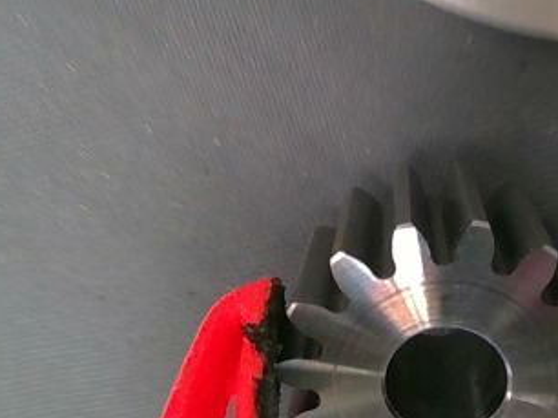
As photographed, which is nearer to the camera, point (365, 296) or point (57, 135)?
point (365, 296)

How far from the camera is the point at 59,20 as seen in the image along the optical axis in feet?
0.377

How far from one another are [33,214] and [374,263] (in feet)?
0.221

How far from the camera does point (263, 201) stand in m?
0.120

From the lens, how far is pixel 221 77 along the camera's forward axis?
0.373 feet

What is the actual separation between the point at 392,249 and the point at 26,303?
77 millimetres

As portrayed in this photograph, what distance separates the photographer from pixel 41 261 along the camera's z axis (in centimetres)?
13.1

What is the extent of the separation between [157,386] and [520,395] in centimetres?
7.3

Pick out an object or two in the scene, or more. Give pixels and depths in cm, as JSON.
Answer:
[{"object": "small shiny silver spur gear", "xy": [447, 371], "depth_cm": 8.6}]

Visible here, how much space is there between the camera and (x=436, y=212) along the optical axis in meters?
0.099

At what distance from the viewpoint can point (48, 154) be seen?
123 millimetres

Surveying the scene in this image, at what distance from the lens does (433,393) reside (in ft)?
0.286

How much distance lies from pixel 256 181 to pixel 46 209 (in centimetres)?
3.7

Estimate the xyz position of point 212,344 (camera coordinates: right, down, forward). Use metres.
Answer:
(-0.007, 0.015, 0.083)

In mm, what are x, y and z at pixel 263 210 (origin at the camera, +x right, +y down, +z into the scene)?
(-2, 0, 121)

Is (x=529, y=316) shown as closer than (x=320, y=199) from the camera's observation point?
Yes

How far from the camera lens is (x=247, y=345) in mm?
85
